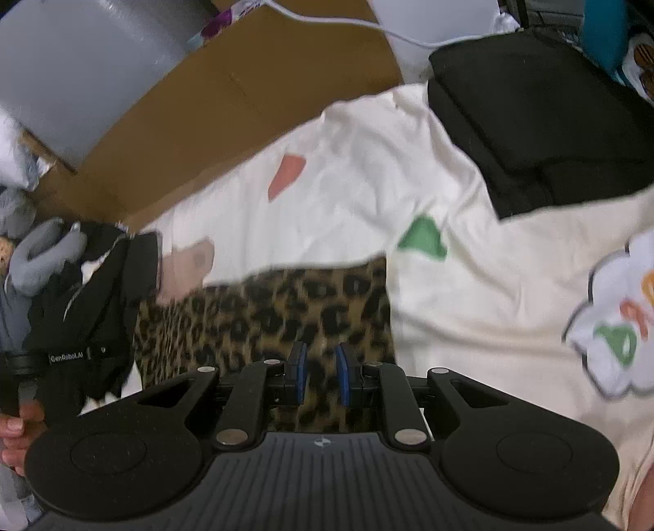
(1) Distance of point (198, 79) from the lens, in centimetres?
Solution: 41.1
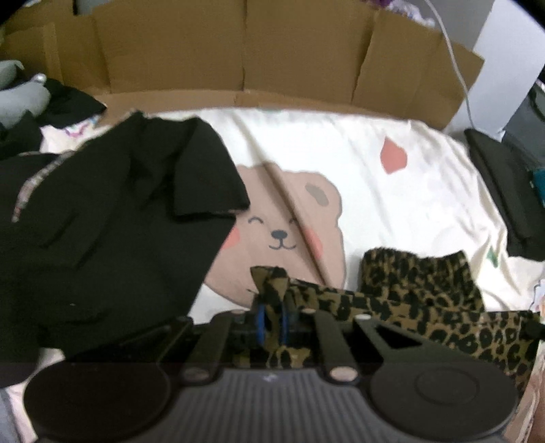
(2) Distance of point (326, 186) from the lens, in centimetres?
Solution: 33.2
